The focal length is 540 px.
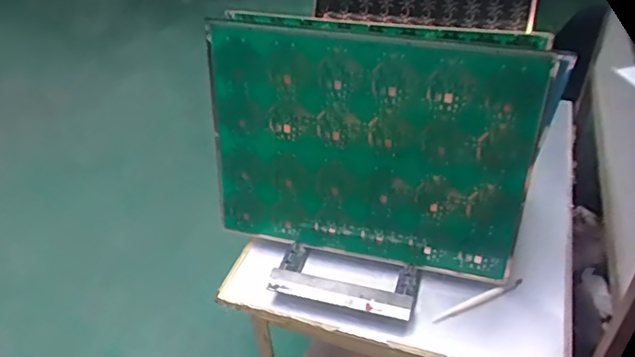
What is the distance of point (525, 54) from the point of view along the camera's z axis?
0.595 m

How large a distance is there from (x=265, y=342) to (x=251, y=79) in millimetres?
388

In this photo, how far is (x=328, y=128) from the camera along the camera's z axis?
2.320 ft

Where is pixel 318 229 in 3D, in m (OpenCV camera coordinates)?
(0.002, 0.074, 0.790)

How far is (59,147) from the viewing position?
1875mm

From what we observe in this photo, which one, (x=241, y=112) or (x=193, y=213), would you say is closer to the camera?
(x=241, y=112)

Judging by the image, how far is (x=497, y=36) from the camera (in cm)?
73.4

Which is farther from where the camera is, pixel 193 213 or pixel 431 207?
pixel 193 213

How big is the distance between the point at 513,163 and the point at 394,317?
0.245 m

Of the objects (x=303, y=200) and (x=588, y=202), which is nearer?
(x=303, y=200)

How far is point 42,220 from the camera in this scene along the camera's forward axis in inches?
64.81

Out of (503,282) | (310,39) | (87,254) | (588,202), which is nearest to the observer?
(310,39)

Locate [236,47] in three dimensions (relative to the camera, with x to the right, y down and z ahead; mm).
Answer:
(-106, -170, 705)

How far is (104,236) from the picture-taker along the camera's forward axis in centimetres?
168.7

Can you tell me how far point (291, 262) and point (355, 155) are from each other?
7.47 inches

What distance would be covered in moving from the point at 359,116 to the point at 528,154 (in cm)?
21.0

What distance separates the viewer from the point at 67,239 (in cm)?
165.1

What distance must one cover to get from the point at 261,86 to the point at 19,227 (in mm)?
1243

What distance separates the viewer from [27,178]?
5.507 ft

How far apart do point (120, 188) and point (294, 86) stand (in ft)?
4.112

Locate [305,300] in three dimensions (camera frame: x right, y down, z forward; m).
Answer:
(-0.017, 0.164, 0.730)

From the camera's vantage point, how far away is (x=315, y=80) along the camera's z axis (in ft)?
2.256

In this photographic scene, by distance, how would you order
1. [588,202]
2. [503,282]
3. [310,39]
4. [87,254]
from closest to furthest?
1. [310,39]
2. [503,282]
3. [588,202]
4. [87,254]
